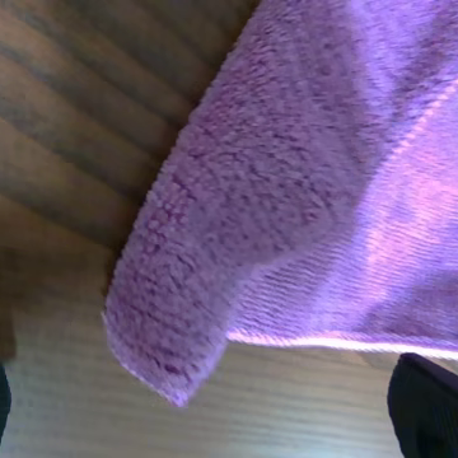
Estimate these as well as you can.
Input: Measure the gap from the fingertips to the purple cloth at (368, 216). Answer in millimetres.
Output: Distance is 93mm.
